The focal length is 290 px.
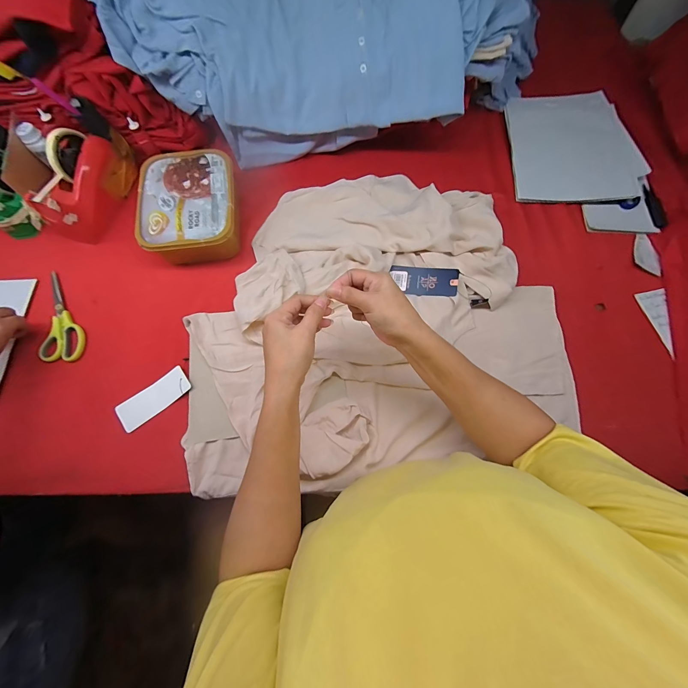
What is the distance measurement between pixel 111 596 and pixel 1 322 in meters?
1.140

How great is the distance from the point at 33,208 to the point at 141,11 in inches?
14.32

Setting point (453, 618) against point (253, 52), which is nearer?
point (453, 618)

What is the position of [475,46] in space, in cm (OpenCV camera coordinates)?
(21.2, -47.8, 46.6)

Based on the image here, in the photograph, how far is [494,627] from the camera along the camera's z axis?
0.162 metres

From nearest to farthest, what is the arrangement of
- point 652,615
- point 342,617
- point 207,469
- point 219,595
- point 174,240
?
point 652,615
point 342,617
point 219,595
point 207,469
point 174,240

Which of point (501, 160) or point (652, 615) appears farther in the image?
point (501, 160)

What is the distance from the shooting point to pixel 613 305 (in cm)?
50.0

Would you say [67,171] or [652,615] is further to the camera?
[67,171]

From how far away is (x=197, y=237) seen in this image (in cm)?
48.8

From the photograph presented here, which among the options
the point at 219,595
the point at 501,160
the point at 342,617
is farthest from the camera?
the point at 501,160

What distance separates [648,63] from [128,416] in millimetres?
1276

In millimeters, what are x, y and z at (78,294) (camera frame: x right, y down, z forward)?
(-490, -92, 534)

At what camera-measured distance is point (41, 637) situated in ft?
2.790

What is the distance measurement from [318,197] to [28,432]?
620mm

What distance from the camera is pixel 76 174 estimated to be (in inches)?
20.78

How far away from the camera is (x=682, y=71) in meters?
0.608

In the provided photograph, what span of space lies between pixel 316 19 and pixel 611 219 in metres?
0.645

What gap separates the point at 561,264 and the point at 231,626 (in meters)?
0.669

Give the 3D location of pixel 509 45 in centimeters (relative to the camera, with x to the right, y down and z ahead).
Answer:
(28.0, -50.4, 48.8)

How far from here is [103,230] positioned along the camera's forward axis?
0.572m

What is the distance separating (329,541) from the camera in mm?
252

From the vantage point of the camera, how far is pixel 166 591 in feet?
3.823
